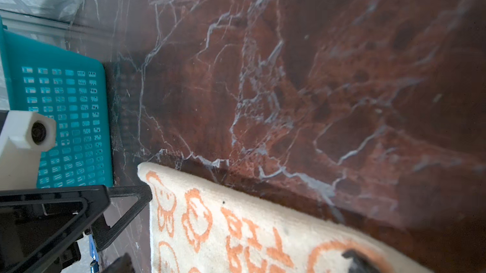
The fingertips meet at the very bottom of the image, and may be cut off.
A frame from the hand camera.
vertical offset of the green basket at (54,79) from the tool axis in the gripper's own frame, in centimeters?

up 3.2 centimeters

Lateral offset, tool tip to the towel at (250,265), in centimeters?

right 1.0 centimeters

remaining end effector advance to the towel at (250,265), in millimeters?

31 millimeters

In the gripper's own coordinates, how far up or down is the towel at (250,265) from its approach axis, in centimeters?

down 4.2 centimeters

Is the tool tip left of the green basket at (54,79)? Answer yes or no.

no

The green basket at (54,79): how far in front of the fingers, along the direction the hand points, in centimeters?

21.3 centimeters

